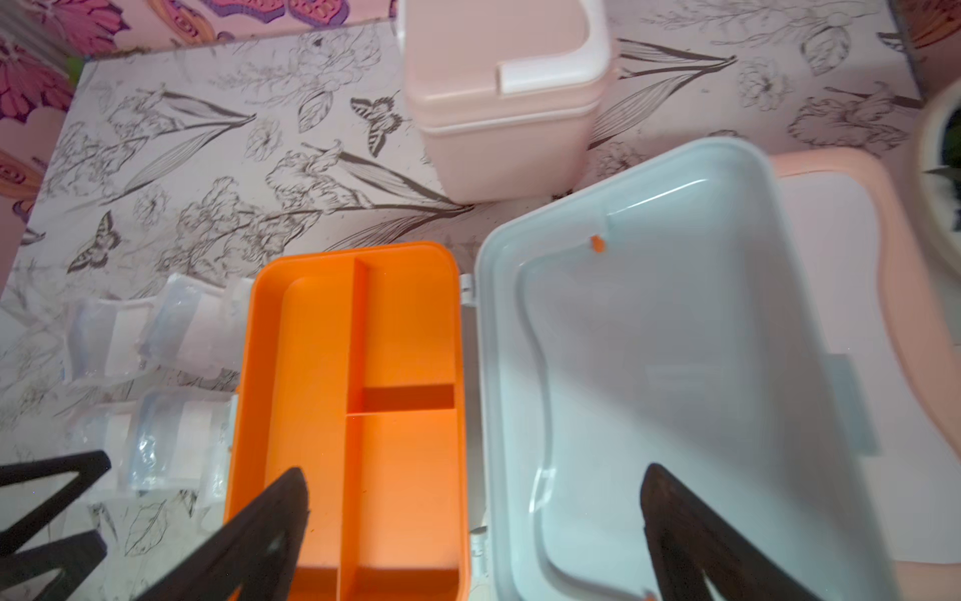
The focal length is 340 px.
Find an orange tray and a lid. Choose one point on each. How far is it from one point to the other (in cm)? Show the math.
Orange tray: at (352, 380), depth ≈ 23.8 cm
Lid: at (495, 61), depth ≈ 23.9 cm
Gap across the image ≈ 23.4 cm
Depth gap = 23.9 − 23.8 = 0.1 cm
Total distance = √(gap across the image² + depth gap²) = √(23.4² + 0.1²) = 23.4 cm
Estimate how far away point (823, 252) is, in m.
0.18
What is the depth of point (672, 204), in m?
0.20
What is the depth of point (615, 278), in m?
0.20
